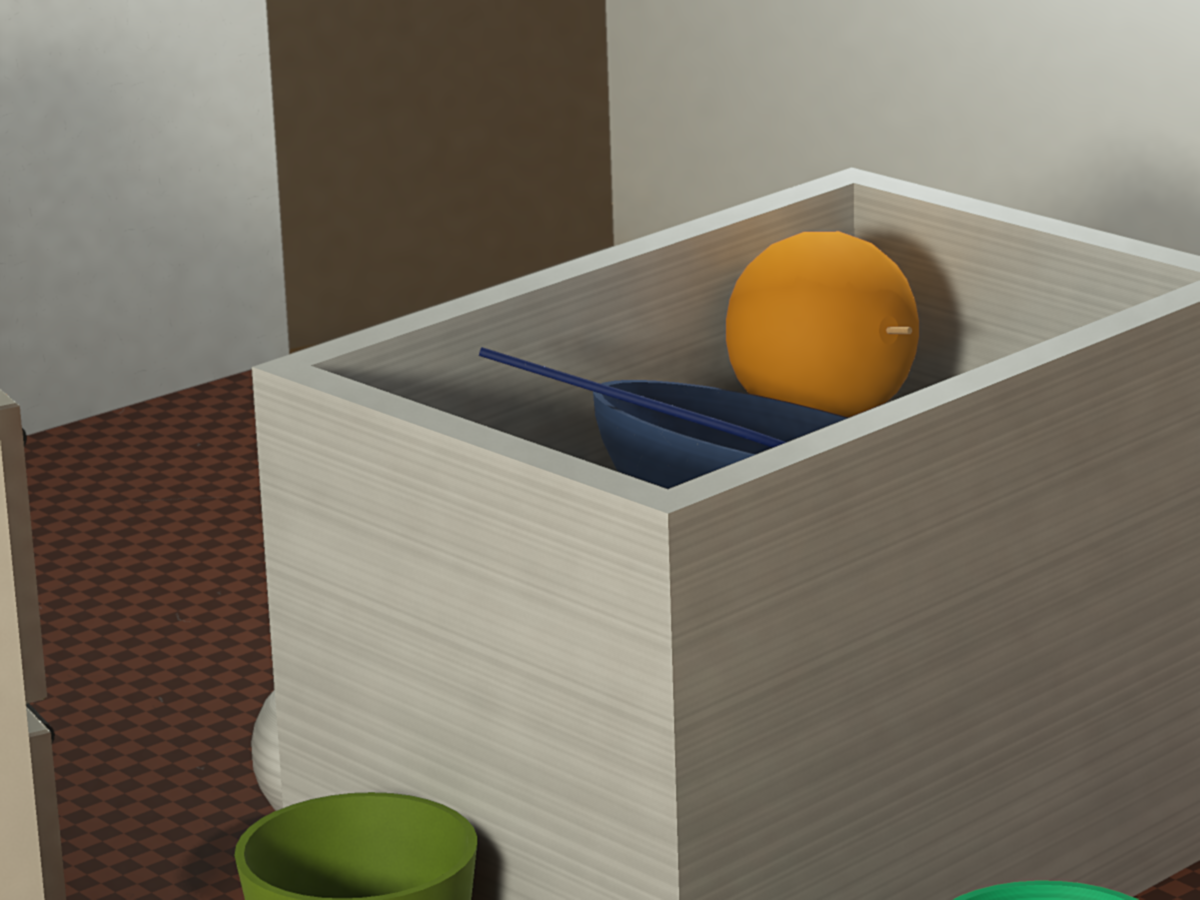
Q: need distance point <329, 754> to point <967, 156>
Answer in feet. Digits only.
A: 2.2
Q: For this image, determine the depth of point <824, 386>. Answer in feet. Digits only.
A: 4.6
Q: From the camera, how far is point <329, 754> in feet? Digits only.
A: 4.4
Q: What is the depth value of point <960, 650> in feet? Digits only.
A: 4.2
Q: What depth does the camera see point <1004, 823> at in feet? Digits only.
A: 4.4
